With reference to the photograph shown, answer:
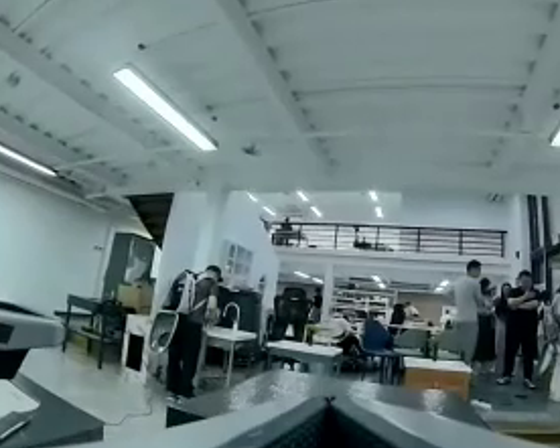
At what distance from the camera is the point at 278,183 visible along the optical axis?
3401 millimetres

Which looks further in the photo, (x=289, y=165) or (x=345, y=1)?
(x=289, y=165)

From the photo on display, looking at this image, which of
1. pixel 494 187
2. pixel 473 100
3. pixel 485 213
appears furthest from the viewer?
pixel 485 213

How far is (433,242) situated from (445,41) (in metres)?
2.315

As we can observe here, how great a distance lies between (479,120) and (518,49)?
0.721 m

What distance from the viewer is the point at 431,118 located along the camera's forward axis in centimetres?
216.5

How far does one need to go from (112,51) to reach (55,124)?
1720 mm

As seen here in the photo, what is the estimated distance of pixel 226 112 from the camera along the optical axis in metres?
2.661

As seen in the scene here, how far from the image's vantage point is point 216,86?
2.340 m

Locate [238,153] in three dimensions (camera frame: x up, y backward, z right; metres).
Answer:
(0.764, -3.321, -0.454)

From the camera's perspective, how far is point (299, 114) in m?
2.452

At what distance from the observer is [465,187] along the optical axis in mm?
2699

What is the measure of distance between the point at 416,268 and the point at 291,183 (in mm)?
1725

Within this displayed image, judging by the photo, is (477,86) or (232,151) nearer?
(477,86)

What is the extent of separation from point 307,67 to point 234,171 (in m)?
1.853

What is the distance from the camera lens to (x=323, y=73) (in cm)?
202.5

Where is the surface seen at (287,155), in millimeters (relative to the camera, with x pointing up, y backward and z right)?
(718, -3182, 65)

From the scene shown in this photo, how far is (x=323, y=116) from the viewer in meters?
2.469

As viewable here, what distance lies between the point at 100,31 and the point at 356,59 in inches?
69.98

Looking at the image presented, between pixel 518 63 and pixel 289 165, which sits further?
pixel 289 165

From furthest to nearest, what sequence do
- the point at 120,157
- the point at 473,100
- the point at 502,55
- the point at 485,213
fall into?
1. the point at 120,157
2. the point at 485,213
3. the point at 473,100
4. the point at 502,55

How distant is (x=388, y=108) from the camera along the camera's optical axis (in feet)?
7.201

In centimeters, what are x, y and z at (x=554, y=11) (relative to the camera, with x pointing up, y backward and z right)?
(117.2, -105.3, 137.1)
